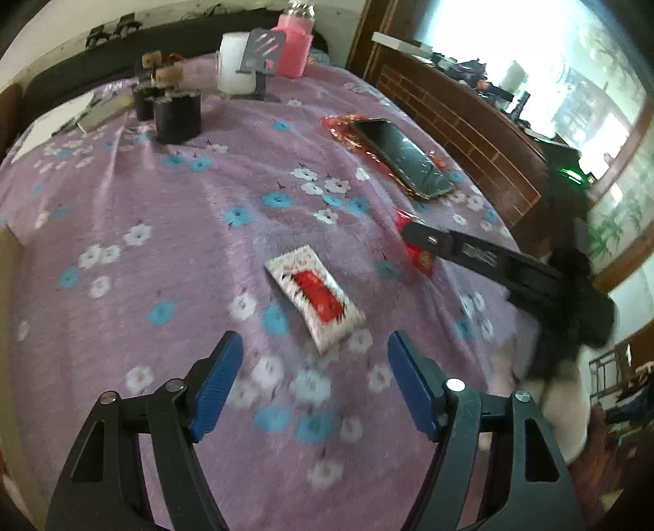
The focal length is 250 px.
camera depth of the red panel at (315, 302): 0.168m
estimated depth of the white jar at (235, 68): 0.275m
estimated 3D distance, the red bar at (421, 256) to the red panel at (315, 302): 0.104m
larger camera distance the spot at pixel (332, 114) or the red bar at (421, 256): the spot at pixel (332, 114)
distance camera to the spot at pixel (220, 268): 0.174m
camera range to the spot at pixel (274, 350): 0.154m
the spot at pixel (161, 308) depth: 0.149m
